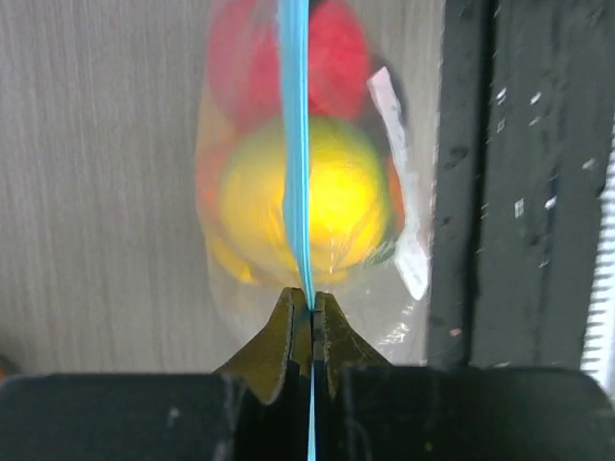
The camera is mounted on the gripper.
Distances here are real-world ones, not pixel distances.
The Euclidean distance from the point at (130, 248) to the point at (77, 61) measures 5.9 in.
The camera is separated from the point at (12, 86) by 13.6 in.
Of the point at (89, 459) and the point at (77, 61), the camera is farther from the point at (77, 61).
A straight line from the point at (111, 433) to the point at (193, 222) would be 13.4 in long.
The range from the camera to the point at (130, 248) is 14.3 in.
The segment joining the point at (12, 86) and the point at (204, 137) has a length of 5.9 in.
